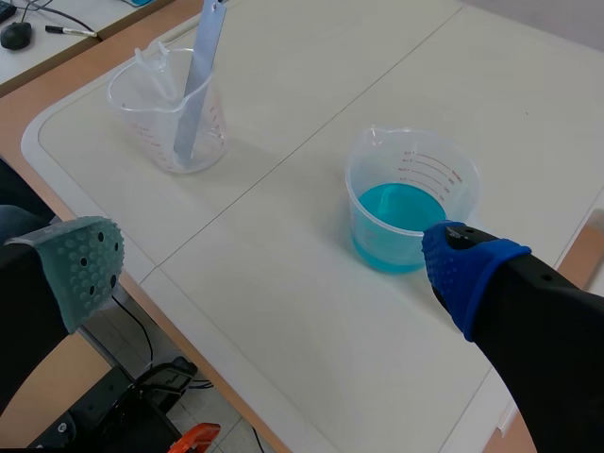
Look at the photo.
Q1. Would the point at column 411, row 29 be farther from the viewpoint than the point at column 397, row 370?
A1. yes

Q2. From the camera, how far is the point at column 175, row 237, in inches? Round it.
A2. It's 13 inches away.

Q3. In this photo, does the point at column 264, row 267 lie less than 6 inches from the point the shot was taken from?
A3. no

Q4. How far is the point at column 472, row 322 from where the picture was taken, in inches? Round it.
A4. The depth is 4 inches.

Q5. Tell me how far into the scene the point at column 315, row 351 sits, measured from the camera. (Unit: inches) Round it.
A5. It's roughly 11 inches from the lens.

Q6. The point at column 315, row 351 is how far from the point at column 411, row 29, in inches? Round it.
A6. They're about 17 inches apart.

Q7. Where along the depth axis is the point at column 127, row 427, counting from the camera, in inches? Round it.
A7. Roughly 17 inches.

